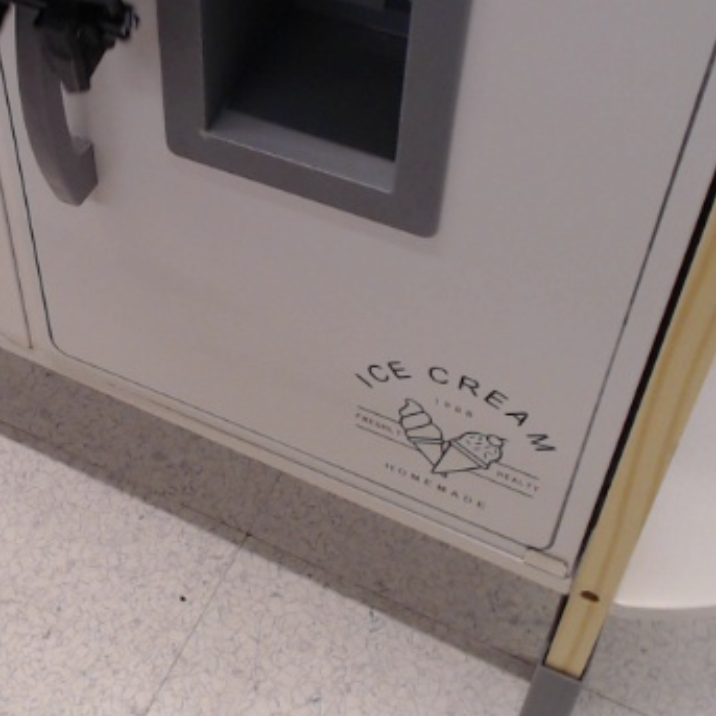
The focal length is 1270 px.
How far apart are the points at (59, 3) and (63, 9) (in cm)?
0.3
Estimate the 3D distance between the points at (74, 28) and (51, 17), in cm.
0.8
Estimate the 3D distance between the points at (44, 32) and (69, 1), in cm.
1.5
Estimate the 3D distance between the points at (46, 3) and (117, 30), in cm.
2.8
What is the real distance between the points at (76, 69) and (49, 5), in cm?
2.7
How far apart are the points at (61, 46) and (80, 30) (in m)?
0.010
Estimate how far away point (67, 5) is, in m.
0.424
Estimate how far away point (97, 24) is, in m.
0.429
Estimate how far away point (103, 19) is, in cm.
42.6
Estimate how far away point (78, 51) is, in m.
0.436
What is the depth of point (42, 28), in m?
0.428
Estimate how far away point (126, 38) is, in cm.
43.0
